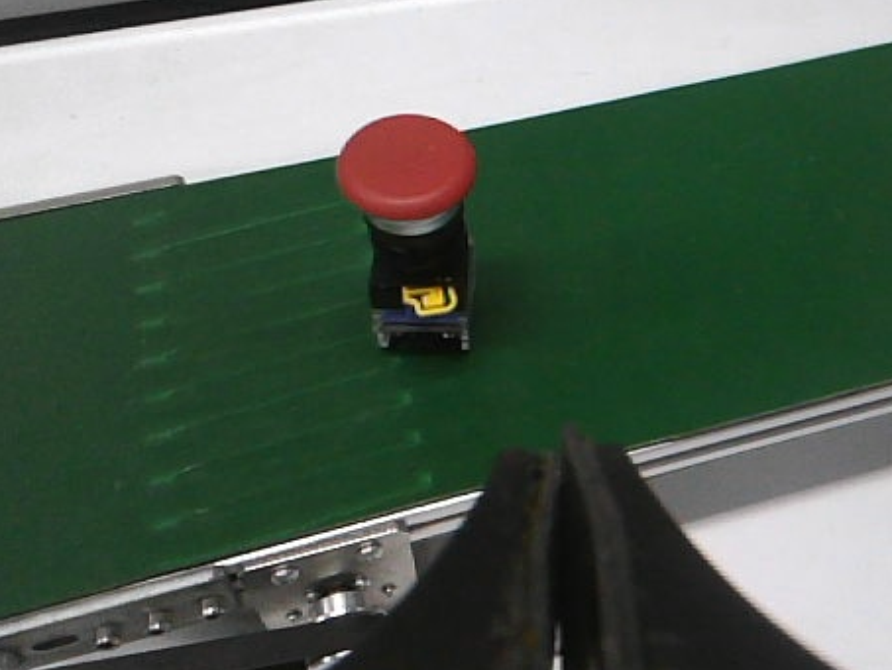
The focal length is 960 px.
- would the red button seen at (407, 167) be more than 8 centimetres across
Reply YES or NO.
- NO
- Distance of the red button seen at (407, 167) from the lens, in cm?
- 25.6 centimetres
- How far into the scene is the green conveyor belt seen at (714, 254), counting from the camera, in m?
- 0.341 metres
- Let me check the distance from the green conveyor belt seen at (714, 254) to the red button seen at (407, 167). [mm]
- 129 millimetres
